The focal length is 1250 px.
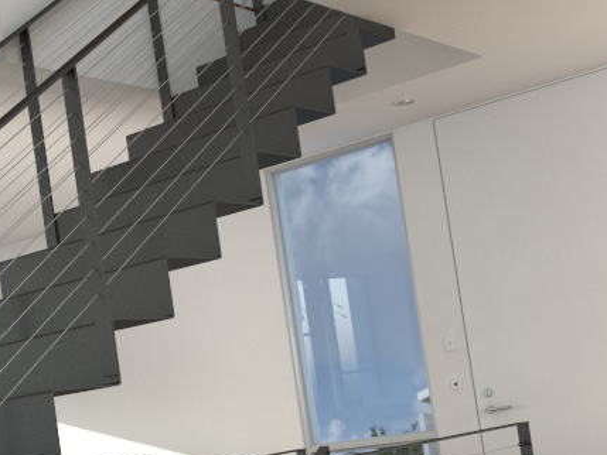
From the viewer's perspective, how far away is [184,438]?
707 cm

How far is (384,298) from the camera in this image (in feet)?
21.2

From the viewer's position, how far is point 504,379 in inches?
236

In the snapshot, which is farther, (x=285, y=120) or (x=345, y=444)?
(x=345, y=444)

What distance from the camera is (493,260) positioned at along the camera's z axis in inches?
239

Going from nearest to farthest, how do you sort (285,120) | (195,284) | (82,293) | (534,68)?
(82,293) → (285,120) → (534,68) → (195,284)

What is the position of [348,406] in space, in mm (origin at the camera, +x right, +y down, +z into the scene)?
(238, 936, 6554)

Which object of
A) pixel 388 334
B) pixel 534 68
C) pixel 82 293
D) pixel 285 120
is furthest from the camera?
pixel 388 334

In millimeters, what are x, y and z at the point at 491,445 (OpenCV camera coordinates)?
(898, 1045, 6016)

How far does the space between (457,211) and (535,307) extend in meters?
0.61

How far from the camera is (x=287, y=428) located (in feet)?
21.9

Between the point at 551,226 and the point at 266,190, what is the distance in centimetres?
163

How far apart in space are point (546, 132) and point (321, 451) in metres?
1.83

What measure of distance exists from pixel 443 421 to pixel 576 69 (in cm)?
176

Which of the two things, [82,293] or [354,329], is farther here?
[354,329]

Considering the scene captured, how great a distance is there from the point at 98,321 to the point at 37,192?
3507 mm

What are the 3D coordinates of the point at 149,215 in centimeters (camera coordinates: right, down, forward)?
(-50, -4, 405)

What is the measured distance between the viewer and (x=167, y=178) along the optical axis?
4.02 metres

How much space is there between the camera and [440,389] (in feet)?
20.3

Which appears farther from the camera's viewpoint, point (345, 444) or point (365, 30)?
point (345, 444)

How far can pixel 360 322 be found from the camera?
654 centimetres

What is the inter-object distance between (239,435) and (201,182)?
3.19m

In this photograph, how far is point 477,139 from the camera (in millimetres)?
6139
